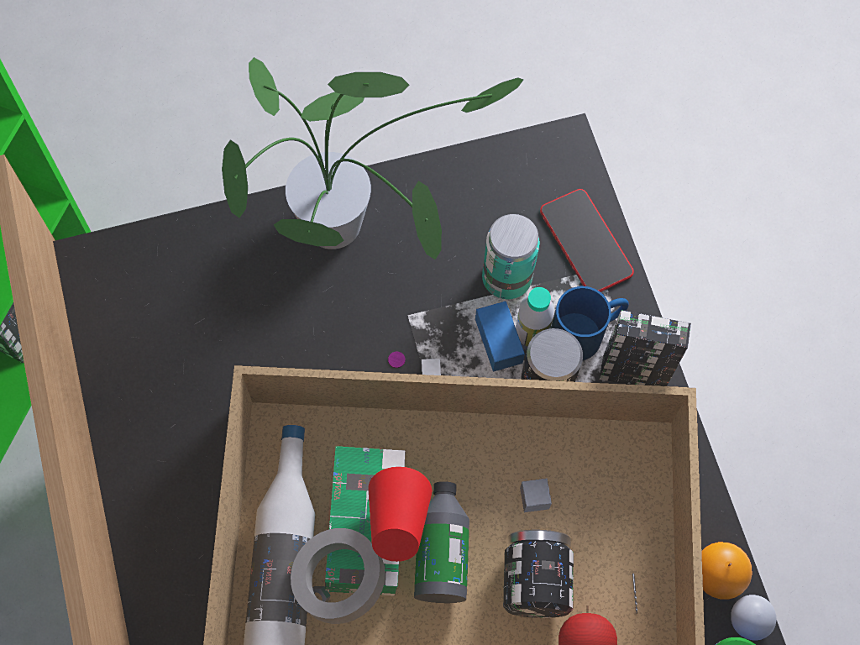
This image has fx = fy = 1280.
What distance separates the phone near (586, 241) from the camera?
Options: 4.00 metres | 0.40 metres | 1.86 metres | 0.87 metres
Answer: 1.86 metres
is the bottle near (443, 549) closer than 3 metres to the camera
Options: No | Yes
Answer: Yes
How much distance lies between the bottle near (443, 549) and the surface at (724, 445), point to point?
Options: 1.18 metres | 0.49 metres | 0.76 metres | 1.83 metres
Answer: 1.18 metres
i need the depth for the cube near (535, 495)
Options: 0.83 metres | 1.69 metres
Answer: 1.69 metres
